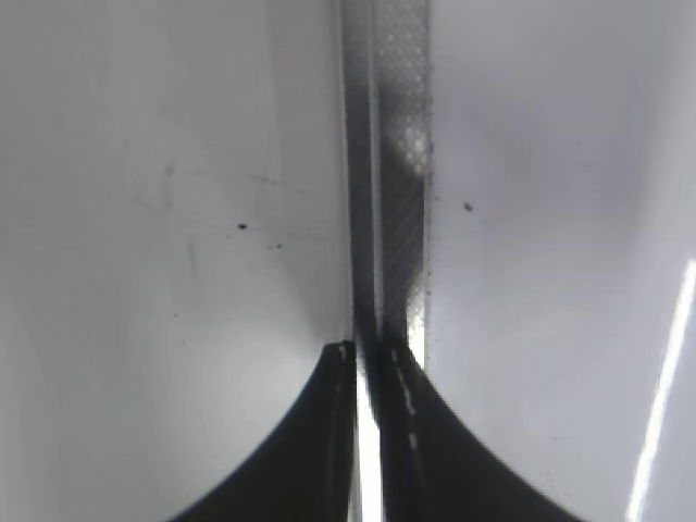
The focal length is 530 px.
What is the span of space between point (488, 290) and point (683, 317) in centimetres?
4.7

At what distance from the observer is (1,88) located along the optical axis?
102 millimetres

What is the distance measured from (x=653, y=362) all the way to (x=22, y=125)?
146 mm

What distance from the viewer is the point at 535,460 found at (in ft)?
0.448

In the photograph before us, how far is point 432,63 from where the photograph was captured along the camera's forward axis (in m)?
0.098

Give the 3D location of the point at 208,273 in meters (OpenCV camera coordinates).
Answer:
(-0.030, 0.007, 0.116)

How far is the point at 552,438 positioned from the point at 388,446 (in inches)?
2.23

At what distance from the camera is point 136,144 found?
0.104 m

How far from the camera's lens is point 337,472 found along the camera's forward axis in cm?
7.9

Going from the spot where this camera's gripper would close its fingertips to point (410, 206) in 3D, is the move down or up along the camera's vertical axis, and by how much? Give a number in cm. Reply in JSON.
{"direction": "up", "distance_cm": 4.3}

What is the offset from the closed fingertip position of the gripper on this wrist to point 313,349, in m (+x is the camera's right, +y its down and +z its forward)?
(-0.011, -0.011, 0.004)

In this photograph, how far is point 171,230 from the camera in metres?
0.112

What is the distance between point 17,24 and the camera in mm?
98

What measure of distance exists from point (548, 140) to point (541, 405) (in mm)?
64

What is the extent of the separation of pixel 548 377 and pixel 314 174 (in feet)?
0.240

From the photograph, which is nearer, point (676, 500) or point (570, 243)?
point (570, 243)

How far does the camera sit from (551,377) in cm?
12.6

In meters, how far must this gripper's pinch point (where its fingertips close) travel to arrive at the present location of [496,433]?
0.038

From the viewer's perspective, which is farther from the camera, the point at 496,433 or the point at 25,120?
the point at 496,433

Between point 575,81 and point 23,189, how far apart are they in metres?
0.110

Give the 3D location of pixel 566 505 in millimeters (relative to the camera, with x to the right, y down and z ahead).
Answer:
(58, 70, 144)

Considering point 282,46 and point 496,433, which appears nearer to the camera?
point 282,46

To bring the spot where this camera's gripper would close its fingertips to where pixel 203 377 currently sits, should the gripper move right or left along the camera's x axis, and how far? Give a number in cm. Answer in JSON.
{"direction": "left", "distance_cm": 3.6}

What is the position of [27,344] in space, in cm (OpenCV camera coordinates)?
(-7.2, 2.3, 12.1)

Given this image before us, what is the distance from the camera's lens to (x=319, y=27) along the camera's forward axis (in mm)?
95
